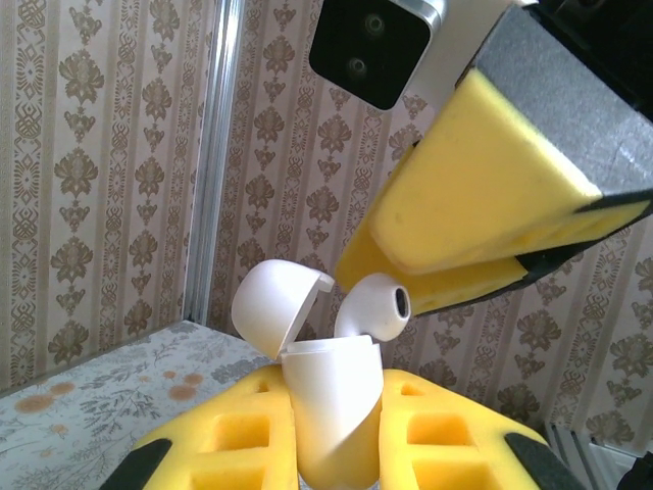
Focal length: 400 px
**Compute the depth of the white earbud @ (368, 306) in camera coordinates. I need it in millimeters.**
91 millimeters.

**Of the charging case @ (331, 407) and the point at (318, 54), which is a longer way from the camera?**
The point at (318, 54).

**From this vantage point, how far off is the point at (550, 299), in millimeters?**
654 millimeters.

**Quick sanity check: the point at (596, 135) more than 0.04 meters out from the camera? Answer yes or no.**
Yes.

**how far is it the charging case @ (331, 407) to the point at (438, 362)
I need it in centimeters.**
70.2 centimeters.

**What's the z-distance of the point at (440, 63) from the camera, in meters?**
0.151 meters.

